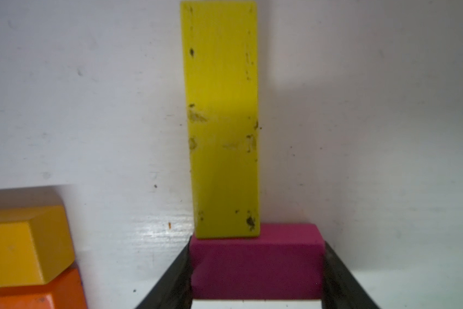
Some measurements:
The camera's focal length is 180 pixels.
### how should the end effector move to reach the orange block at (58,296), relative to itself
Left 9.0 cm; down 0.8 cm; back 1.6 cm

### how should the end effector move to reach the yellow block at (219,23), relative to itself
Left 1.2 cm; up 9.5 cm; forward 1.5 cm

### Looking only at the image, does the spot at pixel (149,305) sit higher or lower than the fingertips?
Lower

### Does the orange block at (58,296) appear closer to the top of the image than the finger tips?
No

